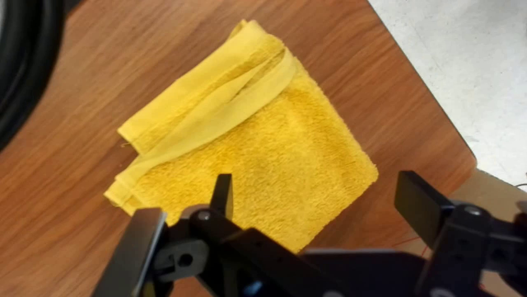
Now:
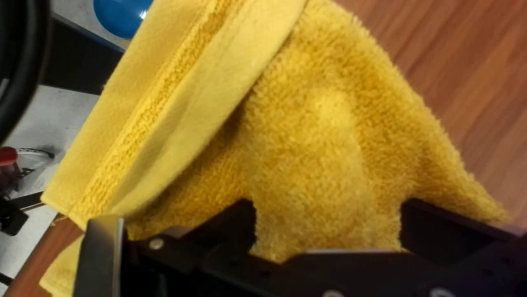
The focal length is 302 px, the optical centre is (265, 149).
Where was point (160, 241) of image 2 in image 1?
on the gripper
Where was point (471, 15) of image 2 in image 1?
[277, 21]
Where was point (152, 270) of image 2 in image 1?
on the gripper
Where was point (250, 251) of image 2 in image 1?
on the gripper
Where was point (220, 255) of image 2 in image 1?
on the gripper
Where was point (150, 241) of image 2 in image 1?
on the gripper
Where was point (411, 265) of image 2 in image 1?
on the gripper
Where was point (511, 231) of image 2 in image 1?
on the gripper
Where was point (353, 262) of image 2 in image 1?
on the gripper
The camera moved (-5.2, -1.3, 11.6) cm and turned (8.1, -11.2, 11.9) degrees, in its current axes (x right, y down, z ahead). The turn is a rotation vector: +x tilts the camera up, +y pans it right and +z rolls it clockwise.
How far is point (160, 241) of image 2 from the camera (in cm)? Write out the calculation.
Same point in image 1: it moves with the camera, so can't triangulate
Depth ≈ 10.0 cm
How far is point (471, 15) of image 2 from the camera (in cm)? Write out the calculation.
Same point in image 1: (277, 21)
Lens distortion: small
Corrected for the turn = (277, 21) rotated by (-8.1, 11.2, -11.9) degrees = (313, 61)
Disparity in x = 313 - 471 = -158 px
Pixels from centre = 313 - 265 = 48 px
Depth = (focal length * move right - pixels from centre * move ahead) / disparity = (302 * (-5.2) - 48 * 11.6) / (-158) = (-1570.4 - 556.8) / (-158) = -2127.2 / (-158) = 13.5 cm
